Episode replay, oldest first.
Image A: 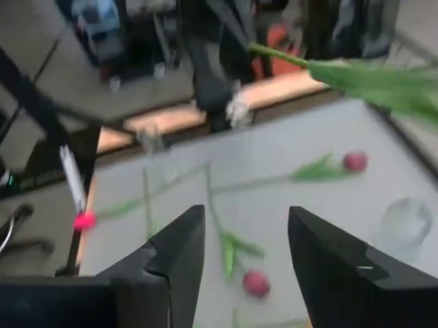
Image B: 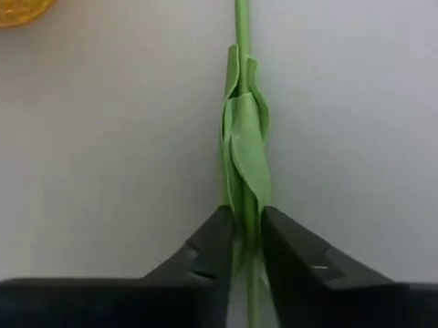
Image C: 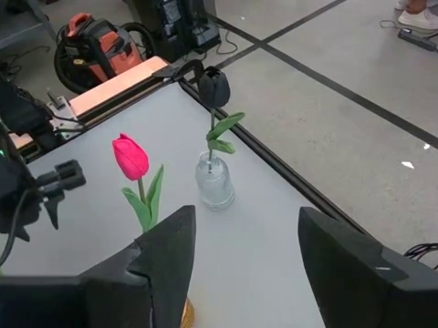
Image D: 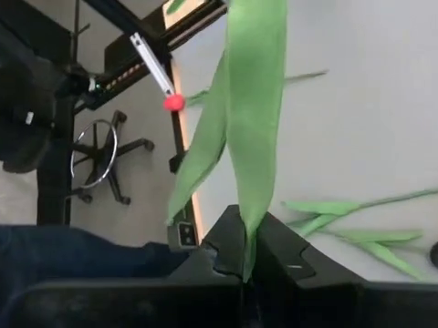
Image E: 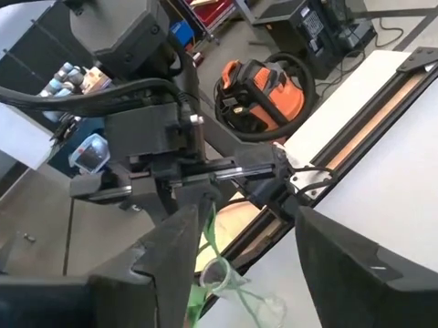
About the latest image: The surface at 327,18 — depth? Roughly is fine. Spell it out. One hundred ninety-four centimetres.
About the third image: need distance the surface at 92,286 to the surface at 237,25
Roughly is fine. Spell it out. Two hundred ninety-one centimetres.
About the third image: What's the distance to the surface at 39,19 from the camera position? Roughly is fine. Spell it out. Two hundred forty-four centimetres.
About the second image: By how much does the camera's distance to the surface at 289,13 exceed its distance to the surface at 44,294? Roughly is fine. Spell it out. Six centimetres.
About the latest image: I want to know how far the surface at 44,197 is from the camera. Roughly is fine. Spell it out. Four hundred sixty centimetres.
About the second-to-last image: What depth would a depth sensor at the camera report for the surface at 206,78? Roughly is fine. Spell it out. Sixty-one centimetres.
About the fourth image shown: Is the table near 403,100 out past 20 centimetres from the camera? Yes.
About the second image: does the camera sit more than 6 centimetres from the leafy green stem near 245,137 Yes.
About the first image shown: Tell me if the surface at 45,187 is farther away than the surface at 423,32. No.
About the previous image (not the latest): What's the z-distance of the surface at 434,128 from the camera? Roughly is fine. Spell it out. Thirty-eight centimetres.
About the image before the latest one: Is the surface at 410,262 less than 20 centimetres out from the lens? No.
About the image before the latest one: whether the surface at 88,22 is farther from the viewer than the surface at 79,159 Yes.
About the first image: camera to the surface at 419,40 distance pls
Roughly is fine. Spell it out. Two hundred twenty-seven centimetres.
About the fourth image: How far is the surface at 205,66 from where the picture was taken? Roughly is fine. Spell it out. Sixty-two centimetres.
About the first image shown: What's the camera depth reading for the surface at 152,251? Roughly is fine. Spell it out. Seven centimetres.
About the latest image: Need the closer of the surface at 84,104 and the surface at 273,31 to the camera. The surface at 84,104.
